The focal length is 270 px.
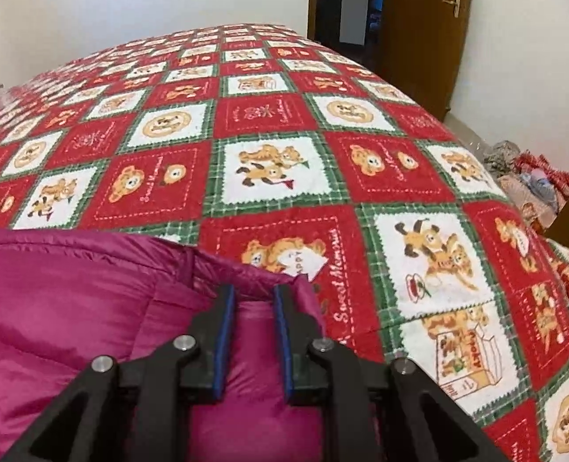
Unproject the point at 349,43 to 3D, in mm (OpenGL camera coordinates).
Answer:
(1042, 2755, -3272)

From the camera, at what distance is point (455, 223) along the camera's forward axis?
6.98 inches

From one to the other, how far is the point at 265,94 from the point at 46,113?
404 millimetres

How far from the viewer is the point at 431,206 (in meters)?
0.188

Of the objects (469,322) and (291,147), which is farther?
(291,147)

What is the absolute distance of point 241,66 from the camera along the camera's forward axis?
400mm

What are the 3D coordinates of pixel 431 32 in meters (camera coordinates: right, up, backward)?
(1.227, 1.544, -1.497)

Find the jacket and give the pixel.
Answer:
(41, 299)

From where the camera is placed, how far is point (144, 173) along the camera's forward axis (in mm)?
196

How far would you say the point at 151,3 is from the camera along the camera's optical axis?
1247mm

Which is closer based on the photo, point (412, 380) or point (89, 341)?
point (412, 380)

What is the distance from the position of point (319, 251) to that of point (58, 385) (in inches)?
6.12

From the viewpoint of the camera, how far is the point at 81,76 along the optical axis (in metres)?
0.467

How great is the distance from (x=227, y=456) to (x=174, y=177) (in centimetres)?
18.5

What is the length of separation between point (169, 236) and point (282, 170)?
98 mm

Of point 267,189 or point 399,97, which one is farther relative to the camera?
point 399,97

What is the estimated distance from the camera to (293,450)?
7.4 centimetres

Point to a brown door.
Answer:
(424, 12)

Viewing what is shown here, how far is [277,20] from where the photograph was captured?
5.448 feet
